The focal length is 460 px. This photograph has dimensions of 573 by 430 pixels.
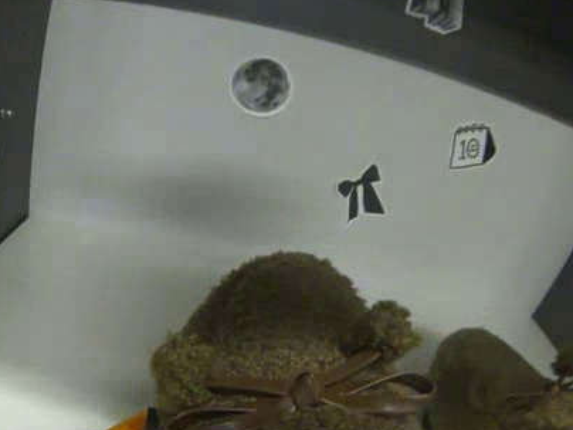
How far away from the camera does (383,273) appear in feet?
1.36

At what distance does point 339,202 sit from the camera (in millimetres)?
373

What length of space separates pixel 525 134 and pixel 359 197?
16.3cm

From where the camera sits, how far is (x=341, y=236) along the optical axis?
0.39 m

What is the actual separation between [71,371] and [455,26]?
0.37 meters

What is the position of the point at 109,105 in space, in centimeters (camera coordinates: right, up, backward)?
(-13.2, 9.6, -31.8)

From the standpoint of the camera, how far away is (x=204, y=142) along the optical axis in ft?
1.12

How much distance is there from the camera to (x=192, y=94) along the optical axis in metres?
0.32

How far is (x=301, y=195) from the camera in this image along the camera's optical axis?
0.37 meters

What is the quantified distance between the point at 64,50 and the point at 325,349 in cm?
29.7

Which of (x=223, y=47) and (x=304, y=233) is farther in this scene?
(x=304, y=233)

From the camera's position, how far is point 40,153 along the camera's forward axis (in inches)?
13.05

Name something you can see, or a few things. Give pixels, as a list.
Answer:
- bow (295, 396)

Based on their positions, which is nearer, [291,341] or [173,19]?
[291,341]

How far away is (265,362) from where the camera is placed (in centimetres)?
14.0

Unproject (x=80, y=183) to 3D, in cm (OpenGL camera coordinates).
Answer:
(-17.1, 3.0, -35.0)
